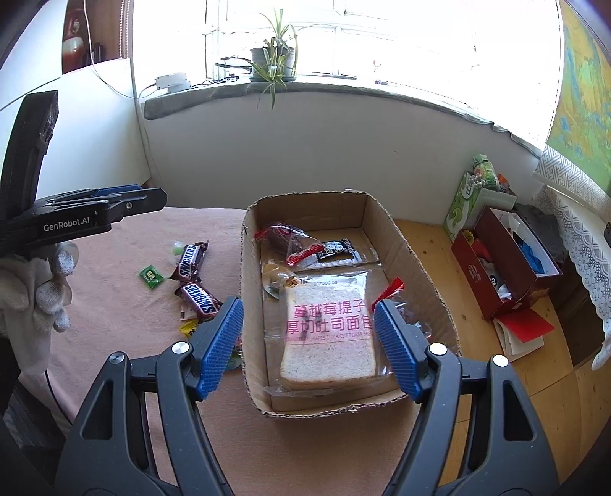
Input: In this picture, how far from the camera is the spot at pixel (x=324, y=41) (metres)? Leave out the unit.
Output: 0.968
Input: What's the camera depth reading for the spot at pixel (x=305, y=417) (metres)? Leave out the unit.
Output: 0.116
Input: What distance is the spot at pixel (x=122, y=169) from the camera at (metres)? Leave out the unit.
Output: 0.624
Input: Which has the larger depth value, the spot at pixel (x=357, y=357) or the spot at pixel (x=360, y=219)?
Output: spot at pixel (x=360, y=219)
